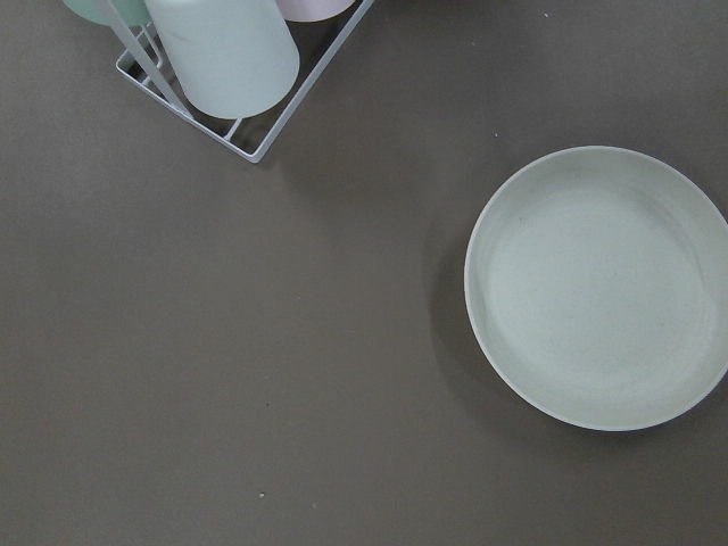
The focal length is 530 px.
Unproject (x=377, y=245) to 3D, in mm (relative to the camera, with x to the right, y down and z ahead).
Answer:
(9, -23, 400)

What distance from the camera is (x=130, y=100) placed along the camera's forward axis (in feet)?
1.38

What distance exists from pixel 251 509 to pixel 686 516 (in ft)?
1.00

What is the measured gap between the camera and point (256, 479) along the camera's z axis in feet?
1.24

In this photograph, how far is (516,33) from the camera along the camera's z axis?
16.64 inches

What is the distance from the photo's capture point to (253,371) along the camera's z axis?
15.30 inches

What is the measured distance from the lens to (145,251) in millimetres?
403

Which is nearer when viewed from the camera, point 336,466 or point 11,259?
point 336,466

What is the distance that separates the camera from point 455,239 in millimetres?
401

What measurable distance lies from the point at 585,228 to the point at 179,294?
1.015ft

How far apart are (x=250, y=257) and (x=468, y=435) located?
0.677ft

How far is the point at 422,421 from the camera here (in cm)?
38.2

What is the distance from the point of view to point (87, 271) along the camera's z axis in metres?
0.40

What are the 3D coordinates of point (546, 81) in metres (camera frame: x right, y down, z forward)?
(0.143, -0.154, 0.417)

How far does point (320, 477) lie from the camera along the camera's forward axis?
0.38 metres

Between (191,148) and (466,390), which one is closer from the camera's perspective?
(466,390)

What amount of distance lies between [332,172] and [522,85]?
16.5 centimetres

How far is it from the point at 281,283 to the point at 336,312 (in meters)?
0.05

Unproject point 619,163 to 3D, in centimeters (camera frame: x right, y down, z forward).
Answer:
(18.7, -8.3, 38.8)

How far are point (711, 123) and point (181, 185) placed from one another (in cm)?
41.5

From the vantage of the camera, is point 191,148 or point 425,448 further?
point 191,148
